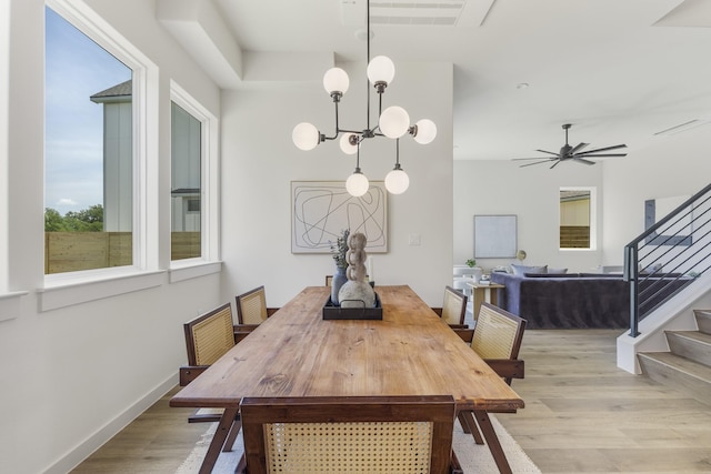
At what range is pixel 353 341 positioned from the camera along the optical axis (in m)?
1.46

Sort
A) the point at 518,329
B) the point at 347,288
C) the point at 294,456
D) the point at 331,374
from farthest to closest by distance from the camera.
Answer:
the point at 347,288 > the point at 518,329 > the point at 331,374 > the point at 294,456

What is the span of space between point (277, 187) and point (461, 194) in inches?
199

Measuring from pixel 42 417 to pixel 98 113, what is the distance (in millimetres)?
1627

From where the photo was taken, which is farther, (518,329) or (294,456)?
(518,329)

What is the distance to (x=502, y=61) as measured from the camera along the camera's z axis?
11.1ft

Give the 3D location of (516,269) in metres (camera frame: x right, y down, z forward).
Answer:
(2.58, 0.52, 5.74)

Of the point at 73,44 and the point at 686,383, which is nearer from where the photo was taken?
the point at 73,44

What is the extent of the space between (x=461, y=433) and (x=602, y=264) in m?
6.98

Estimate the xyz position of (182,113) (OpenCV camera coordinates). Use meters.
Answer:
(-1.51, -1.07, 3.12)

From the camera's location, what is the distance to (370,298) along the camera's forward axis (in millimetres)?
1877

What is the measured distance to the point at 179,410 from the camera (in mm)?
2357

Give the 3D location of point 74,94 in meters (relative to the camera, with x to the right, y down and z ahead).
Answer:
(-1.53, -0.77, 1.94)

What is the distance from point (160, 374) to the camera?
254 centimetres

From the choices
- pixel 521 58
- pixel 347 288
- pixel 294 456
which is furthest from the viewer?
pixel 521 58

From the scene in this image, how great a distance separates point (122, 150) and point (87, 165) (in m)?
0.36

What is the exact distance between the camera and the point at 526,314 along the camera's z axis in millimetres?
4406

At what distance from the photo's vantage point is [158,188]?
2.51m

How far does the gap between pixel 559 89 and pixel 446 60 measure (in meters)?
1.58

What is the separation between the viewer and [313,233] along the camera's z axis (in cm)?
352

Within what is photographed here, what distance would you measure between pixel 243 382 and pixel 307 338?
18.5 inches

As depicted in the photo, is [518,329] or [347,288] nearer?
[518,329]

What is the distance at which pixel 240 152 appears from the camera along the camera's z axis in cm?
354
